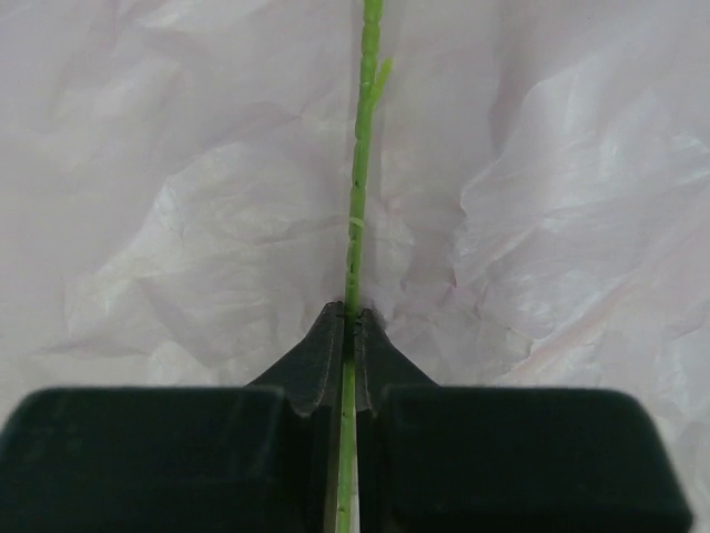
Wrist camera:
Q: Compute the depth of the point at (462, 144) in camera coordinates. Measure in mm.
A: 140 mm.
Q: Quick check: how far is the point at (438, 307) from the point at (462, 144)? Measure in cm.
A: 5.3 cm.
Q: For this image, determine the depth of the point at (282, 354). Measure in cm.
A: 15.3 cm.
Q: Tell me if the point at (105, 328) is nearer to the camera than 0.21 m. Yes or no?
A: Yes.
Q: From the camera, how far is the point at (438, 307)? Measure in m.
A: 0.145 m.
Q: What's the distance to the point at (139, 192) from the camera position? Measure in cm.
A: 15.6 cm.
